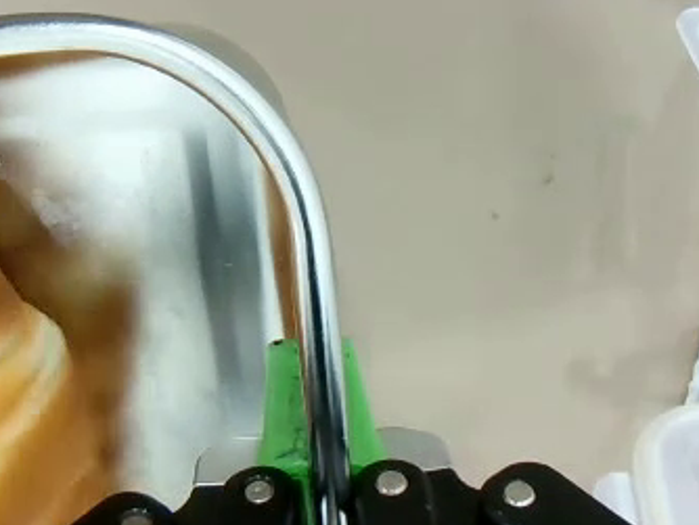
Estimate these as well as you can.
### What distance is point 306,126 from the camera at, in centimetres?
28.2

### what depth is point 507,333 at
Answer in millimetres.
323

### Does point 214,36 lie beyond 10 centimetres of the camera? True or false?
True.

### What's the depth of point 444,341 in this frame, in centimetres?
32.6

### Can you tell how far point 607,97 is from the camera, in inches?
10.7

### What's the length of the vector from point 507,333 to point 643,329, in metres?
0.062

